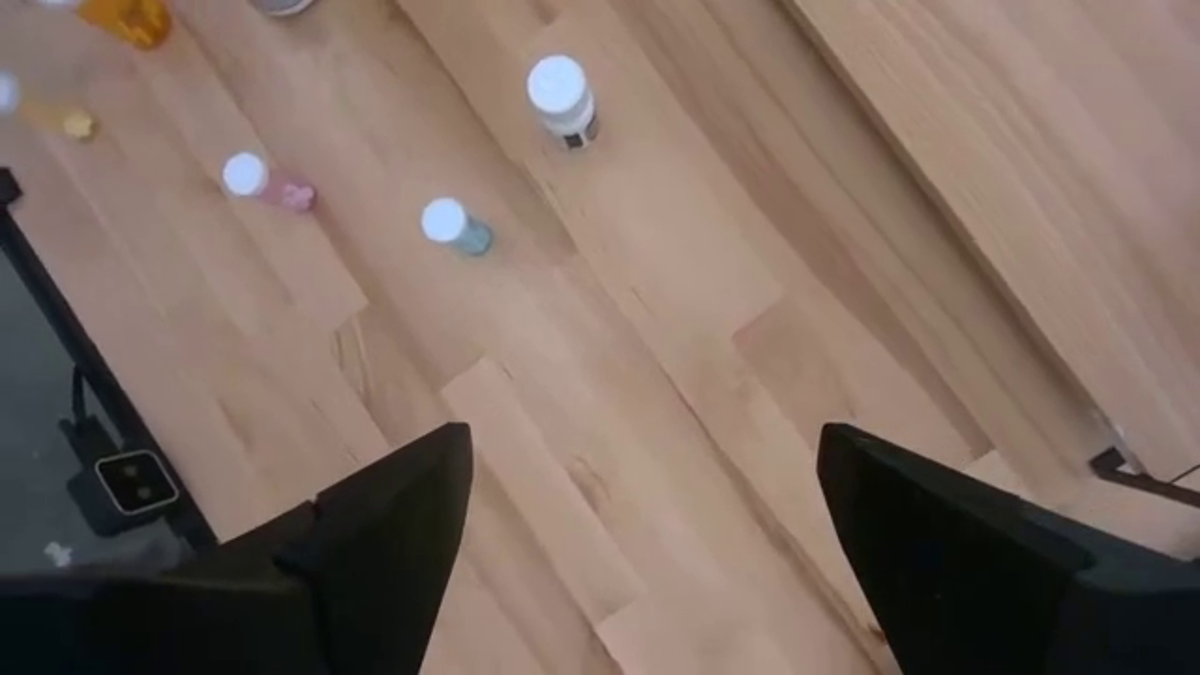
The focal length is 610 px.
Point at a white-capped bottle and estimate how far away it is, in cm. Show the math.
Pixel: (559, 92)
Opposite edges: (538, 112), (591, 92)
Size in pixels = √((591 − 538)² + (112 − 92)²) = 57 px
Actual size ≈ 3.2 cm
Depth = focal length × actual size / size in pixels = 610 × 3.2 / 57 = 34.2 cm
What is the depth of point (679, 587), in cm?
39.8
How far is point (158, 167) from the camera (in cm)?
44.7
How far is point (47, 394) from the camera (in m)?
0.439
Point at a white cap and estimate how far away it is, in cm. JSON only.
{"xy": [248, 175], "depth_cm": 37.1}
